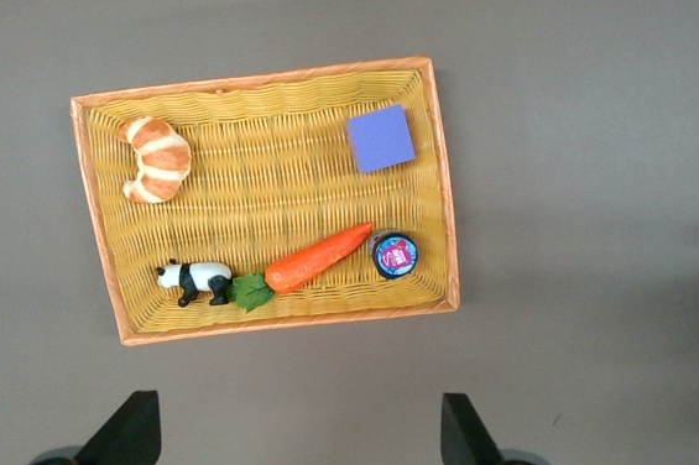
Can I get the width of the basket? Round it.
11 inches
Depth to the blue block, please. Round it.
20 inches
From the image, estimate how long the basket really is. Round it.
16 inches
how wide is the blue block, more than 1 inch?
yep
